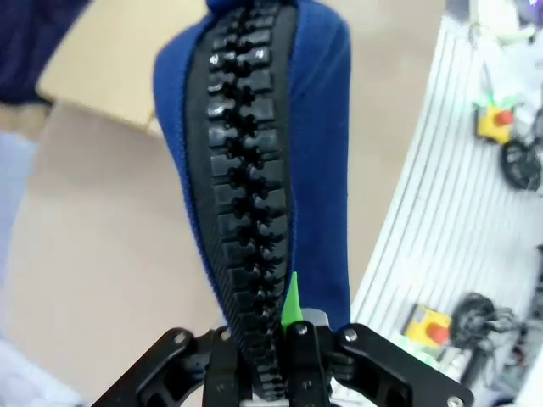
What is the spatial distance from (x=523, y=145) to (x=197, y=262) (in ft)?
2.691

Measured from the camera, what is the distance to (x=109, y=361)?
1.413 ft

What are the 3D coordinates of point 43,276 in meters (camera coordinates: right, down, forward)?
(-0.399, 0.120, 0.425)

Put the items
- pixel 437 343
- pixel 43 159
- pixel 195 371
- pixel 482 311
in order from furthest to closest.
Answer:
1. pixel 482 311
2. pixel 437 343
3. pixel 43 159
4. pixel 195 371

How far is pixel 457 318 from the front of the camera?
59.4 centimetres

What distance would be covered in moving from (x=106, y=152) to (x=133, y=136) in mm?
52

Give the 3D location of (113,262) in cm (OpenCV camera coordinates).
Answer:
(-24.9, 8.5, 43.5)

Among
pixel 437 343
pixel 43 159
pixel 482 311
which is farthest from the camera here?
pixel 482 311

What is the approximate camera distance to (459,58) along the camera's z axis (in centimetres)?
62.1

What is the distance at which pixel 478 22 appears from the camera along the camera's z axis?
0.635 meters

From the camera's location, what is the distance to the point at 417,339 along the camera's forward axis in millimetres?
546

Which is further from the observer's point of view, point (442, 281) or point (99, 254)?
point (442, 281)

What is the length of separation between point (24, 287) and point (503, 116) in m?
1.038

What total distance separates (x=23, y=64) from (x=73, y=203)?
0.308 metres

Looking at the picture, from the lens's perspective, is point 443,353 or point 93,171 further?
point 443,353

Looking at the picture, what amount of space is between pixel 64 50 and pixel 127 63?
127 mm

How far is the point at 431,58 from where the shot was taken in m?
0.474

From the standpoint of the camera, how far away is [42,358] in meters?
0.421

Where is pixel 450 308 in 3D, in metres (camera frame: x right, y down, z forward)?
(0.415, 0.233, 0.609)

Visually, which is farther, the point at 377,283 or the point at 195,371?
the point at 377,283

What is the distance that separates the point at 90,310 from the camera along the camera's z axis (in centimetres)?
43.0

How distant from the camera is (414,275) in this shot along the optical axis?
1.985ft

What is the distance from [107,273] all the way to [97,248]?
0.043 m
